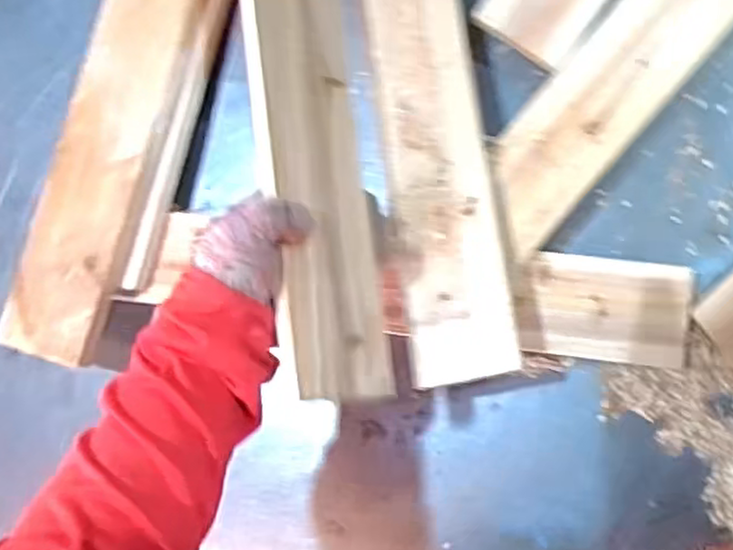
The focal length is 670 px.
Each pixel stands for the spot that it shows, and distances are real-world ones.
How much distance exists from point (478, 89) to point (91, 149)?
0.32m

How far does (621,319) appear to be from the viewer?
0.49 metres

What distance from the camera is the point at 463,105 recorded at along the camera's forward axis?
534 millimetres

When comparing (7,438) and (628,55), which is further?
(7,438)

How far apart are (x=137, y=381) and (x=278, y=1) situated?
0.905ft

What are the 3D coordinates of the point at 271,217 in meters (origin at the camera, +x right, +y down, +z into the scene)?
(-0.051, -0.032, 0.424)

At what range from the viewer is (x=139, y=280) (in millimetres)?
625

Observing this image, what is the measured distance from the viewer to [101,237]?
2.004 ft

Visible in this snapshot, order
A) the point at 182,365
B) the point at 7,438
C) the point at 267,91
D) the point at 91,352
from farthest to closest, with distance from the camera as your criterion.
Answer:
the point at 7,438, the point at 91,352, the point at 267,91, the point at 182,365

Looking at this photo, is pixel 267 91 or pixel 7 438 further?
pixel 7 438

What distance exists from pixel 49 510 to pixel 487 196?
33.8 cm

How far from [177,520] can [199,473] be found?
1.10 inches

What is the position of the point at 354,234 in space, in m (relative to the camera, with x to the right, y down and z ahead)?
(-0.004, -0.027, 0.487)

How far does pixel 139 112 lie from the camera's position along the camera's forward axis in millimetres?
624

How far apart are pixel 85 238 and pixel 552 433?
411 mm

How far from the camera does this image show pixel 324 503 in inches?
21.67

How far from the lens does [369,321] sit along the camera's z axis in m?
0.47

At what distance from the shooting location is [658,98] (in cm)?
50.1

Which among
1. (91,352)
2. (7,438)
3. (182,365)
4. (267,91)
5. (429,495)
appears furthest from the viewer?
(7,438)

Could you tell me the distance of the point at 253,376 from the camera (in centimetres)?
43.4

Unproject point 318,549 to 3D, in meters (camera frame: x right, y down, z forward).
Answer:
(-0.036, 0.227, 0.552)

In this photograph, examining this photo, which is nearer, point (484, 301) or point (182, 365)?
point (182, 365)

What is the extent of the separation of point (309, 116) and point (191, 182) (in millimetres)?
188
